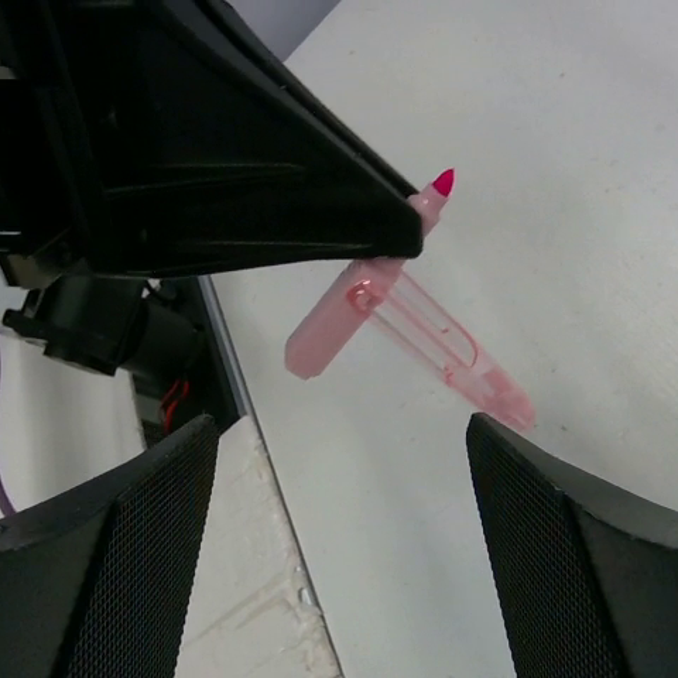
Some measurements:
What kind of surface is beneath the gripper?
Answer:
A plain, whitish tabletop.
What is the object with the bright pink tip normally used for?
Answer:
It is normally used for marking or highlighting text.
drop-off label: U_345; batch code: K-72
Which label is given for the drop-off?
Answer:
The drop-off label is U_345.
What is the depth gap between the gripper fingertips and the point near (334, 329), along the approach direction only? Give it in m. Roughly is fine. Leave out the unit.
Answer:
0.03
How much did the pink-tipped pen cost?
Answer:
The photo can't show what the pen cost, so I can't tell.
